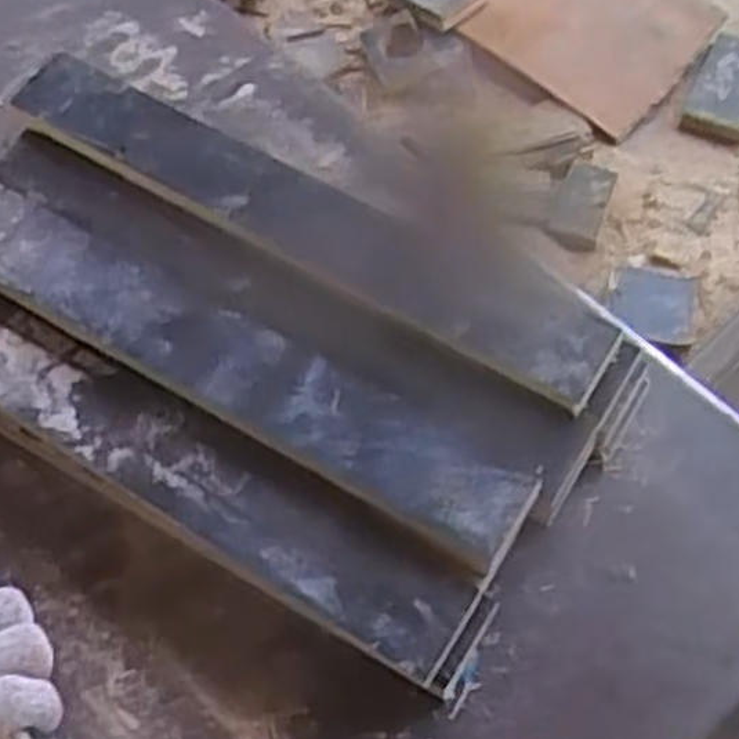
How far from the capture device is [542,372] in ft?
1.75

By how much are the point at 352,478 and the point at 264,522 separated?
0.05 meters

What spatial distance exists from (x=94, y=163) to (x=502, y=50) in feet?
1.08

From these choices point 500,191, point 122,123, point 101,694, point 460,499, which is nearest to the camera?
point 460,499

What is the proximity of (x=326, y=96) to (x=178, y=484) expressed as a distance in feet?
0.97

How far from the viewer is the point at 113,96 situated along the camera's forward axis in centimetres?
64.8

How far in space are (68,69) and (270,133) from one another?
129 millimetres

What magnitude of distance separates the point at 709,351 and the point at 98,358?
0.35 m

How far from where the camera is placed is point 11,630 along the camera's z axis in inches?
19.44

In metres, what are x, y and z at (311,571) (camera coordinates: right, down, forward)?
(-0.026, 0.091, 0.496)

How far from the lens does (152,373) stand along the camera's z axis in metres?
0.54

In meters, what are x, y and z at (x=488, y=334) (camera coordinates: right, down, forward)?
(0.060, -0.017, 0.546)

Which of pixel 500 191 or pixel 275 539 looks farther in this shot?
pixel 500 191

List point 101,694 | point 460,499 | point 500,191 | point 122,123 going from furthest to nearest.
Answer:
point 500,191 > point 122,123 > point 101,694 > point 460,499

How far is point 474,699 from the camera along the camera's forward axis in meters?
0.52

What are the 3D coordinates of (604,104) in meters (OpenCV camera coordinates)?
(0.168, -0.190, 0.765)

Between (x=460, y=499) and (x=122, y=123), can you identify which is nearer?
(x=460, y=499)

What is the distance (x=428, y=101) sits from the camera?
2.612 feet

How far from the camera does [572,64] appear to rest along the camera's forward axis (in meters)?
0.78

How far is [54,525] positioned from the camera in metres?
0.58

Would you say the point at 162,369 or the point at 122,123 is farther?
the point at 122,123

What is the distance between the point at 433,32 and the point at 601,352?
378 millimetres

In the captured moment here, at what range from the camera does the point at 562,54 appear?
0.79m
